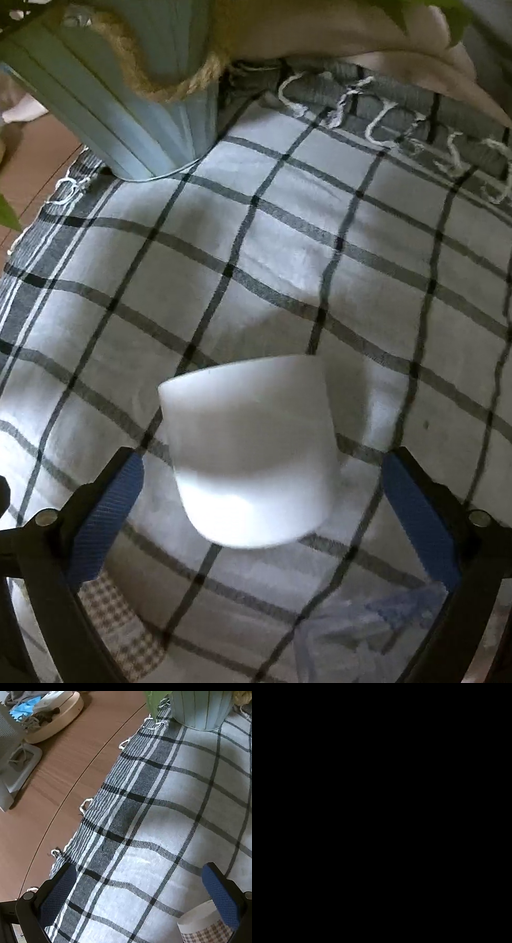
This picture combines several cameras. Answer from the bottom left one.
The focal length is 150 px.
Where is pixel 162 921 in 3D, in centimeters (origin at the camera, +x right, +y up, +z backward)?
(3.9, -11.6, -13.8)

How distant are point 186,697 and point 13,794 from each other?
0.331 m

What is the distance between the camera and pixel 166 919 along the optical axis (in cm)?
13.8

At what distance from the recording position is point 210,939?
0.264 ft

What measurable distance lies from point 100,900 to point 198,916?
10.9cm

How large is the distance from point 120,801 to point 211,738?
176 millimetres

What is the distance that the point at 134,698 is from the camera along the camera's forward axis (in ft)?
0.881

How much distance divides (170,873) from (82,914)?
120 mm

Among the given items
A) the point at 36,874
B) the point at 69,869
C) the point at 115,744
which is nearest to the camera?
the point at 69,869

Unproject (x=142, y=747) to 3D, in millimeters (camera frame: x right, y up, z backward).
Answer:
(23, 102, -207)

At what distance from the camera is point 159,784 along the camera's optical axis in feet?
0.604

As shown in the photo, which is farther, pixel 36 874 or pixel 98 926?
pixel 36 874

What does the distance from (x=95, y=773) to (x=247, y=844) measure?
22.8 centimetres

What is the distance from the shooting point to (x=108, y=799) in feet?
0.634

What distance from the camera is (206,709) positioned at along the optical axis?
153 millimetres

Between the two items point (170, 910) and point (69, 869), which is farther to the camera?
point (170, 910)

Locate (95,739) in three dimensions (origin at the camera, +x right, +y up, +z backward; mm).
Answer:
(-56, 136, -241)

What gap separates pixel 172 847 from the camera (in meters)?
0.159

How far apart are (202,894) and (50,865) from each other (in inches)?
7.80

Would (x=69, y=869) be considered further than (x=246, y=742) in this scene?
No

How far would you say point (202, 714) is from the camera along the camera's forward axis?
0.164 meters

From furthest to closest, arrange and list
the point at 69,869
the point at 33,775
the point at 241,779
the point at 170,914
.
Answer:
the point at 33,775, the point at 241,779, the point at 170,914, the point at 69,869

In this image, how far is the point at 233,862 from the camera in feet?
0.453
